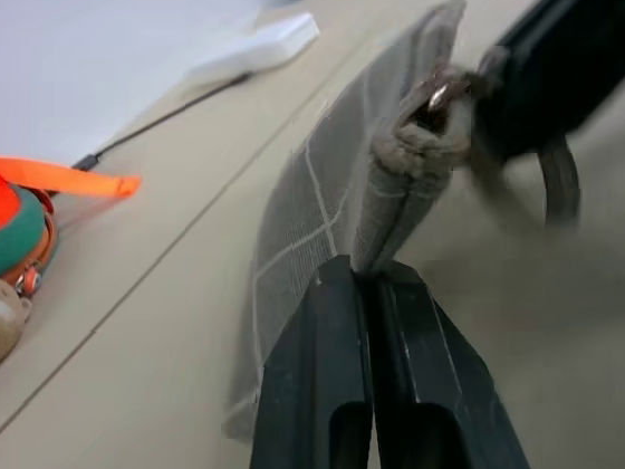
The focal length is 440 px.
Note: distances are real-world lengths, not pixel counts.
The point at <319, 189> lies at a distance from the point at <107, 163> of about 41.6 cm.
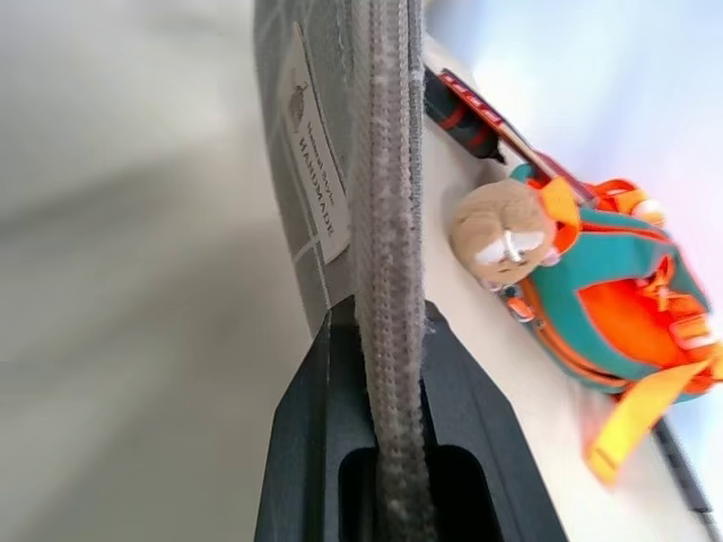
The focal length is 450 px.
The point at <372, 116> lies at a distance from the point at <401, 413> of about 4.2 cm.
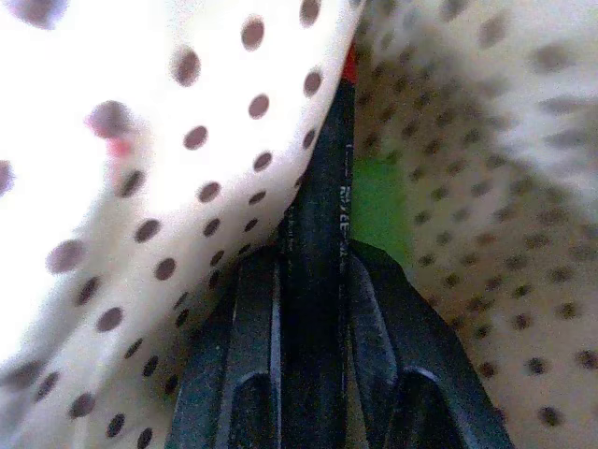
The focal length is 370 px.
The point at <257, 376> lies at a distance from the point at <226, 340> of about 1.0 cm.
